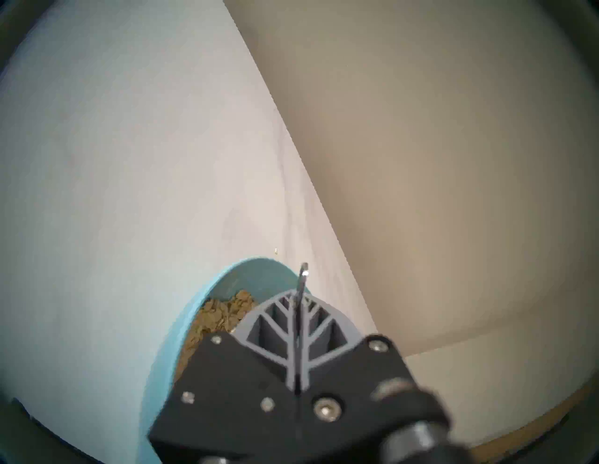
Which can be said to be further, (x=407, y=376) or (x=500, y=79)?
(x=500, y=79)

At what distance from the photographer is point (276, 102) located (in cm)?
80.8

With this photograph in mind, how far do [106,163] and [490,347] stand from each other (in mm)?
1608

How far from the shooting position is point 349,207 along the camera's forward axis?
3.070 feet

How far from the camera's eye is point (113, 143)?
5.23 inches

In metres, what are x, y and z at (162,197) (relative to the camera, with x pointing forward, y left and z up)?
(0.161, 0.102, 0.026)

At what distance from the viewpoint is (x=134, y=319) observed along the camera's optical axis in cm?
11.1

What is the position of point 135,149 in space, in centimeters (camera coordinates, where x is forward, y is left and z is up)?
(15.0, 12.0, 6.2)

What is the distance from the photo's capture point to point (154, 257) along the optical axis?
0.452 ft

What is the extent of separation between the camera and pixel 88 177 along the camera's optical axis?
11.1 cm

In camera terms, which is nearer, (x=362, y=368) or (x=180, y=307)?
(x=362, y=368)

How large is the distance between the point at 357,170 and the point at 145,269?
85.0cm

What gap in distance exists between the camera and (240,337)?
0.270ft

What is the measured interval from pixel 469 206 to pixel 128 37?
110.3cm

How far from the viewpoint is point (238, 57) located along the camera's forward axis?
0.504m

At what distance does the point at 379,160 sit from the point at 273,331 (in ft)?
2.871

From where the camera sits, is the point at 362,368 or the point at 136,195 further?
the point at 136,195
